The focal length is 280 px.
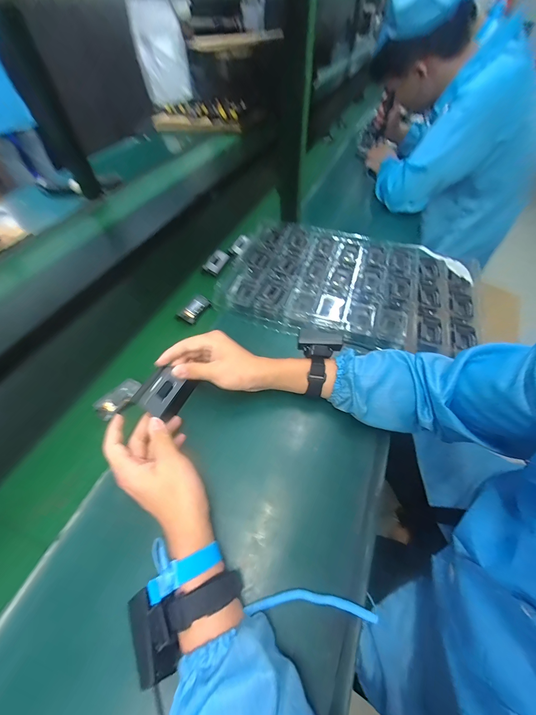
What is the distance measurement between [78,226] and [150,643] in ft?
3.345

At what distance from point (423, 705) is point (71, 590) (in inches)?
18.52

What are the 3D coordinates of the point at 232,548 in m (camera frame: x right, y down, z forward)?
(-0.042, 0.230, 0.332)

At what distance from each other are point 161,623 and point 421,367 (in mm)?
411

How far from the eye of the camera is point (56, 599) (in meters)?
0.306

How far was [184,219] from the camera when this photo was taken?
3.080ft

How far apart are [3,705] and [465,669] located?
417 mm

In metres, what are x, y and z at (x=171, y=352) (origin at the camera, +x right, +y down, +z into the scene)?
(-0.140, -0.007, 0.400)

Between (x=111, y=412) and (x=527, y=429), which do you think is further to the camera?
(x=111, y=412)

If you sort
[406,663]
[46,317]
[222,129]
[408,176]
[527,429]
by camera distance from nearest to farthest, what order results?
[527,429], [406,663], [408,176], [46,317], [222,129]

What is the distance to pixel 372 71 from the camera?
76.1 centimetres

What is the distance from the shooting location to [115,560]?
33.9cm

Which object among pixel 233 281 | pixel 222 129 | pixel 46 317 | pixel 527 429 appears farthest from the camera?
pixel 222 129

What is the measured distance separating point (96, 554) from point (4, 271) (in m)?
0.795

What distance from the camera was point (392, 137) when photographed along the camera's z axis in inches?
40.59

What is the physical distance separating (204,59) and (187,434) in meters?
1.702

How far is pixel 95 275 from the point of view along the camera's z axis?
3.027ft

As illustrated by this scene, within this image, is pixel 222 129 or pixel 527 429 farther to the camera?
pixel 222 129

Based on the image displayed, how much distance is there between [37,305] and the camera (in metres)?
0.802

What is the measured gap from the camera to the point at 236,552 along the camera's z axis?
1.083ft

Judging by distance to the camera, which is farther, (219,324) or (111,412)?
(219,324)

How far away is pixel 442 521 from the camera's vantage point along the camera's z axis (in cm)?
45.2

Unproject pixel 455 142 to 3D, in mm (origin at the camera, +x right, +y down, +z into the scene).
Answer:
(478, -547, 702)
